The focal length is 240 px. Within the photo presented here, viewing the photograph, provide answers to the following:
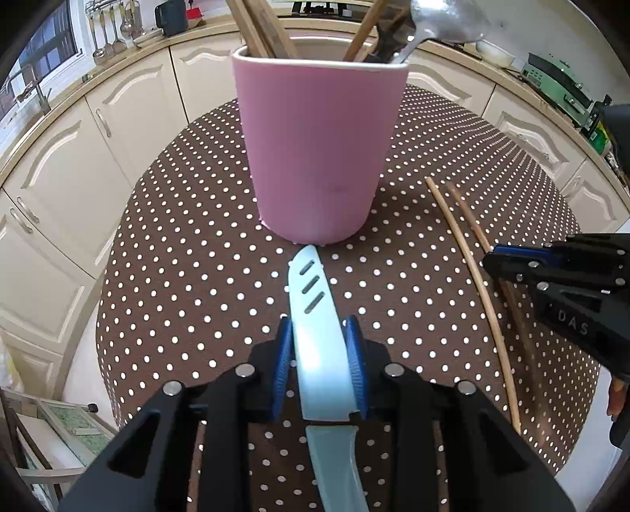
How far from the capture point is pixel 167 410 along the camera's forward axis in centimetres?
5.3

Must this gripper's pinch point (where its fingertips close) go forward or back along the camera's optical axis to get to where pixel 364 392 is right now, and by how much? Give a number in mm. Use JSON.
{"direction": "back", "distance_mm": 61}

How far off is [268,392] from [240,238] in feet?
0.333

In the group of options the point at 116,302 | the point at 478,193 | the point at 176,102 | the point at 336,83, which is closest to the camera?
the point at 336,83

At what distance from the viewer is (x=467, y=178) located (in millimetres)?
196

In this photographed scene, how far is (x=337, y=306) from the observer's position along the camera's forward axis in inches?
5.04

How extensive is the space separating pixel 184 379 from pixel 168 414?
6.2cm

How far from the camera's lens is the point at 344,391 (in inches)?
3.82

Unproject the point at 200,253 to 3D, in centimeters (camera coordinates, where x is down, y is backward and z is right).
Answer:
(-0.6, -14.0, -7.4)

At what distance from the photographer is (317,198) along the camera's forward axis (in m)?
0.110

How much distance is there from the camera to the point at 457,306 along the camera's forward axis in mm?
130

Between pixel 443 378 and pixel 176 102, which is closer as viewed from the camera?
pixel 443 378

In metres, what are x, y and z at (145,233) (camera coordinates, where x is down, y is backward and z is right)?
(-0.022, -0.146, -0.127)

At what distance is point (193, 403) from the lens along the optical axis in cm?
6.3

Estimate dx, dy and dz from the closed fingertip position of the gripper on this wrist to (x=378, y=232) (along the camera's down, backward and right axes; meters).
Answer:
(-0.054, -0.023, 0.041)

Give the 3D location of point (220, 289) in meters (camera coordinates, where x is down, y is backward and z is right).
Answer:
(0.015, -0.130, -0.055)

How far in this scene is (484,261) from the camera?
0.448 ft

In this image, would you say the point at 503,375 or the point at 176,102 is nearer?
the point at 503,375

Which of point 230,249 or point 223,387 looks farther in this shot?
point 230,249

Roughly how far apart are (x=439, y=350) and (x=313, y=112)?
0.428 feet

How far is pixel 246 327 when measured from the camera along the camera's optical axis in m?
0.120

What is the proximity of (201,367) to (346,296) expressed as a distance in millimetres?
88

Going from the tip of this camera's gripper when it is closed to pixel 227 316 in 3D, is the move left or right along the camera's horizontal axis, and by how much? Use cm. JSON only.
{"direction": "left", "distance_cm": 4.8}

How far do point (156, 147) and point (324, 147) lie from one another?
3.679ft

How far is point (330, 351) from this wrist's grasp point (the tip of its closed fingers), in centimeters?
2.5

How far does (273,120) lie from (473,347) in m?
0.156

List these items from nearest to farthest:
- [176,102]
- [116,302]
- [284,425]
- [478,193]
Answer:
[284,425] < [116,302] < [478,193] < [176,102]
